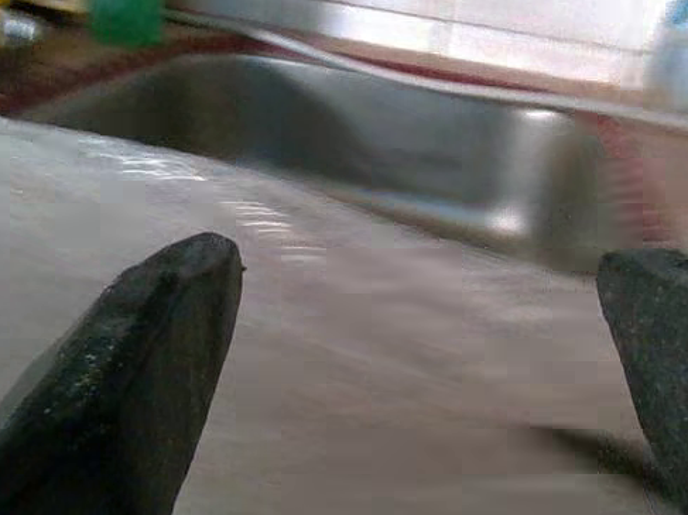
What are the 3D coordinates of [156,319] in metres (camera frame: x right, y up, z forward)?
(-0.023, -0.007, 0.071)

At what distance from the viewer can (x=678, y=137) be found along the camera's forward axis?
44.2cm

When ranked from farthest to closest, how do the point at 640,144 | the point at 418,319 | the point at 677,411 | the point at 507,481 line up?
the point at 640,144
the point at 418,319
the point at 507,481
the point at 677,411

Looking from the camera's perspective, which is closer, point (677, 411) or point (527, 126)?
point (677, 411)

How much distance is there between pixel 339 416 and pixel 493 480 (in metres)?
0.04

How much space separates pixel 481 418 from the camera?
0.507 feet

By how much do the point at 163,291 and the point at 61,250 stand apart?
0.14 m

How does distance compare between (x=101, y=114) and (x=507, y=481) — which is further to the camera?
(x=101, y=114)

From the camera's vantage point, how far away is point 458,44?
592mm

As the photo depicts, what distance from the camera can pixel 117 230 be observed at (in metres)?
0.21

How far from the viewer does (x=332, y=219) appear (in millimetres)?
227

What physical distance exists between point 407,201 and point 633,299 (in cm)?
51.1

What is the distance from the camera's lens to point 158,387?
0.229 ft

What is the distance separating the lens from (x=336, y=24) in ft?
2.03

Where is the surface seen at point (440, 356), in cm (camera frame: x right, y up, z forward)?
(2.9, -2.9, 17.1)

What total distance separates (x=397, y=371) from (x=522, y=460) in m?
0.04

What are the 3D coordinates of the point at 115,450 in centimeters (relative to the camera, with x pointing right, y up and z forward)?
(-2.4, -2.0, 6.1)

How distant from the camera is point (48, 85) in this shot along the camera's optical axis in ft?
1.35

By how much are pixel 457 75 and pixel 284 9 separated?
0.727 feet

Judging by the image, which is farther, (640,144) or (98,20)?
(98,20)

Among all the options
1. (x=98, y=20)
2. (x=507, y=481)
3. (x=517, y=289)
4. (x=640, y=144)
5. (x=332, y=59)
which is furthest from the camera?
(x=332, y=59)

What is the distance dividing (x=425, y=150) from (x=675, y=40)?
0.782 ft

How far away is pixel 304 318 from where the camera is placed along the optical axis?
17.8 cm
